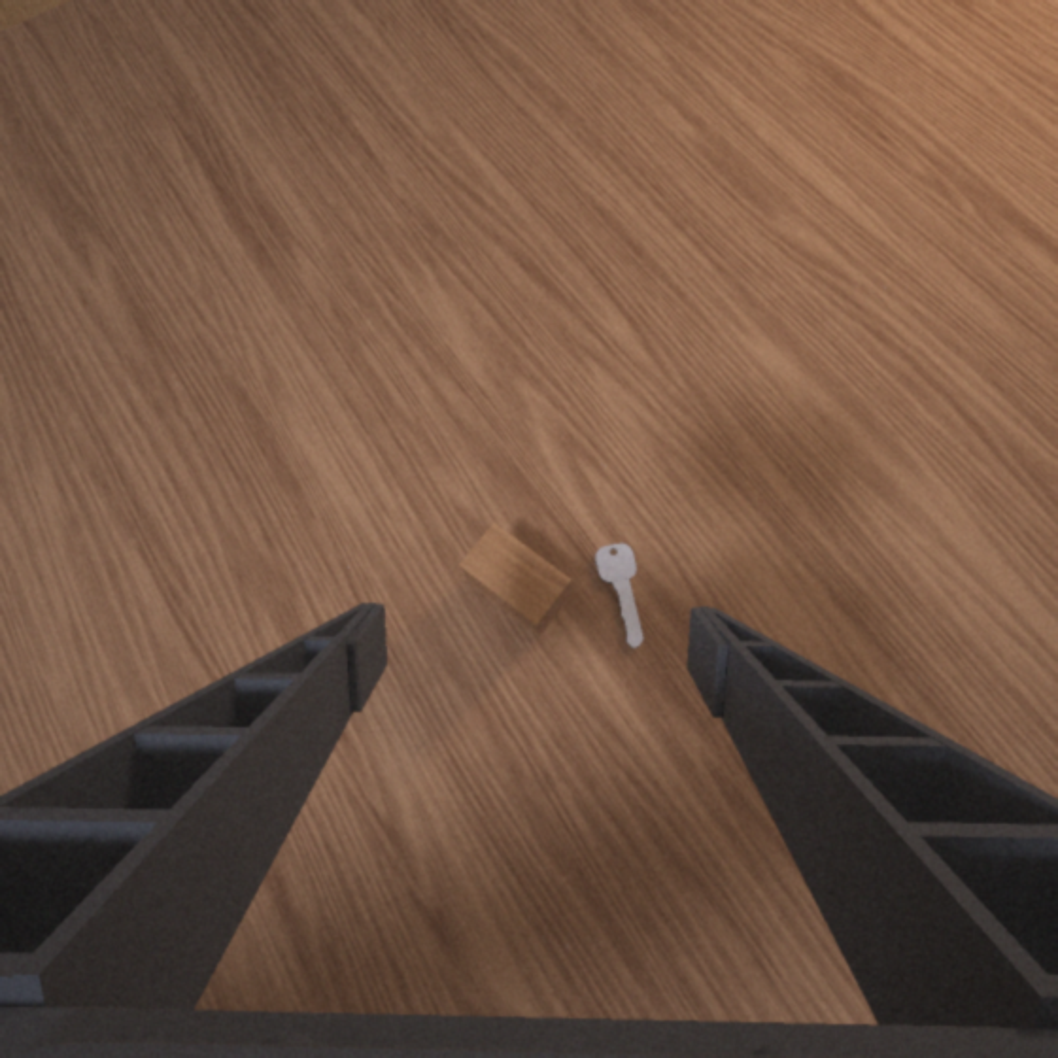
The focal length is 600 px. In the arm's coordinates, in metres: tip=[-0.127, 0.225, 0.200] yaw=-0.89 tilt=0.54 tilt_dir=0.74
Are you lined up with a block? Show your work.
Block: pixel (516, 579)
Going straight down, the gripper lands at: (547, 679)
Error right in the image ≈ -0.013 m
Error up in the image ≈ 0.038 m
Image right, in the arm's axes = (cos(yaw), sin(yaw)) = (cos(-0.89), sin(-0.89)) = (0.629, -0.777)
Image up, in the arm's axes = (-sin(yaw), cos(yaw)) = (0.777, 0.629)
Move = error right * image right + error up * image up = -0.013 * (0.629, -0.777) + 0.038 * (0.777, 0.629) = (0.021, 0.034) m
Target = tip + move = (-0.127, 0.225) + (0.021, 0.034) = (-0.106, 0.259) m
Distance to move = sqrt(0.021^2 + 0.034^2) = 0.040 m
Lined up (within 0.02 m)? 0.040 >= 0.02, so no
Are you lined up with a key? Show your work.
Key: pixel (620, 579)
Going straight down, the gripper lands at: (547, 679)
Error right in the image ≈ 0.036 m
Error up in the image ≈ 0.047 m
Image right, in the arm's axes = (cos(yaw), sin(yaw)) = (cos(-0.89), sin(-0.89)) = (0.629, -0.777)
Image up, in the arm's axes = (-sin(yaw), cos(yaw)) = (0.777, 0.629)
Move = error right * image right + error up * image up = 0.036 * (0.629, -0.777) + 0.047 * (0.777, 0.629) = (0.059, 0.002) m
Target = tip + move = (-0.127, 0.225) + (0.059, 0.002) = (-0.068, 0.227) m
Distance to move = sqrt(0.059^2 + 0.002^2) = 0.059 m
Lined up (within 0.02 m)? 0.059 >= 0.02, so no
